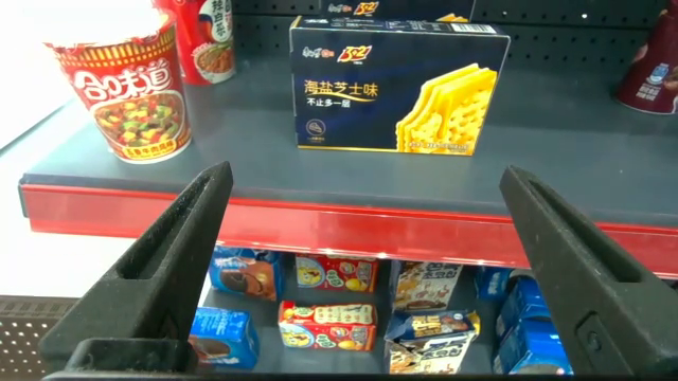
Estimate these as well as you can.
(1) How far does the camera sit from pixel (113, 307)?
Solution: approximately 0.07m
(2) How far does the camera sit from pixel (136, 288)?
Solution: approximately 0.07m
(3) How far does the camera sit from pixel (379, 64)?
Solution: approximately 0.25m
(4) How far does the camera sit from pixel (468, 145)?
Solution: approximately 0.29m
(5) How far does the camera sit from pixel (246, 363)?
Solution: approximately 0.51m
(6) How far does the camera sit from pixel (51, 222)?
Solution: approximately 0.27m
